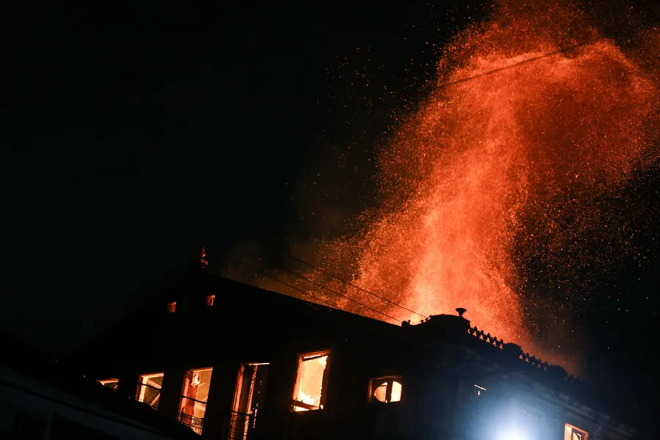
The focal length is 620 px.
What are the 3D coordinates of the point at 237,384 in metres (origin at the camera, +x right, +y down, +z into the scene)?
(-3.07, 5.44, 20.41)

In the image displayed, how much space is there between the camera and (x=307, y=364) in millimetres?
19391

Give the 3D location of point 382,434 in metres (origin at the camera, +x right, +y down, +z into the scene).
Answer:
(1.42, 5.83, 16.77)

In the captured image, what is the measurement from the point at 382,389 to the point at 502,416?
4163 mm

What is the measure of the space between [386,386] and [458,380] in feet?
6.65

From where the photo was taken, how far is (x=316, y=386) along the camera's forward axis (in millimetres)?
18984

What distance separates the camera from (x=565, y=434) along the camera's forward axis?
22297 millimetres

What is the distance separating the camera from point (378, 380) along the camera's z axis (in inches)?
699

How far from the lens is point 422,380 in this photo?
17078 mm

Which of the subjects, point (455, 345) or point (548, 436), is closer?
point (455, 345)

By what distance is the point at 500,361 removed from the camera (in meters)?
18.3

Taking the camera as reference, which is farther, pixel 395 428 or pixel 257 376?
pixel 257 376

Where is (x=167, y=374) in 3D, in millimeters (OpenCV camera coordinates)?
(-6056, 5756, 23016)

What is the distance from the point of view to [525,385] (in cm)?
1994

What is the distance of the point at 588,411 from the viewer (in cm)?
2294

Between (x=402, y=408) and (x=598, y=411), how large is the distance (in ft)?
33.8

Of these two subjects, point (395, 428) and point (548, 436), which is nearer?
point (395, 428)

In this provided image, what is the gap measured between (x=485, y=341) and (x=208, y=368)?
9.71 metres

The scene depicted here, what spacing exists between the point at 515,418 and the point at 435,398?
4167 mm

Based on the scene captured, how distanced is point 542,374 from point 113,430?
13.6 metres

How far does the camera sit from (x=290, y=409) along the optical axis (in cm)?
1856
